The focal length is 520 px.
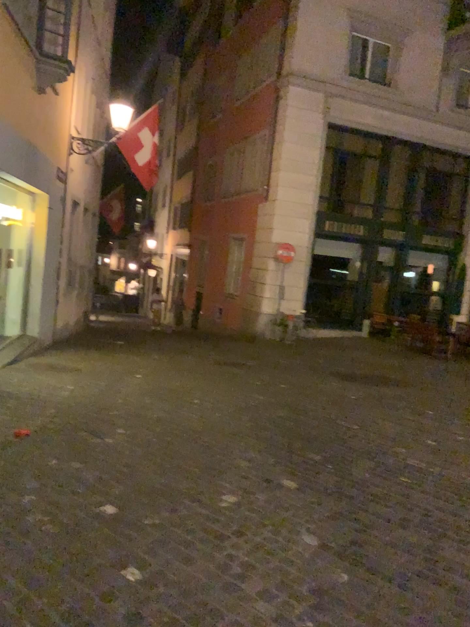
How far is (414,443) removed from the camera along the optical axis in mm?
4961

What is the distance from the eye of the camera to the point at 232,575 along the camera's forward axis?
258cm

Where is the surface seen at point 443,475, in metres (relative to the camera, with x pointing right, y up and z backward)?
(1.70, -1.37, -4.25)

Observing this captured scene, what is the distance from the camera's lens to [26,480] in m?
3.43

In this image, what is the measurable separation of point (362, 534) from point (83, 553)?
1.62m

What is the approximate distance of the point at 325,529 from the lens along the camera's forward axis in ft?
10.4

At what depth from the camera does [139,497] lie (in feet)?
10.9

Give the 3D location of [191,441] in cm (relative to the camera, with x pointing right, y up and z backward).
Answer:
(-38, -117, -455)

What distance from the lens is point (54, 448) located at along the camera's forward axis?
13.2 feet

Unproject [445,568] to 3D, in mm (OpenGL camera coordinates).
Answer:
(1161, -1436, -2873)

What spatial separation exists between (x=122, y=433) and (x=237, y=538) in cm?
188

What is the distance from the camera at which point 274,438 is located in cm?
485

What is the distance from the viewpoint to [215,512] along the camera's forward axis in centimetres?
325

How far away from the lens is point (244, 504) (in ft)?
11.1
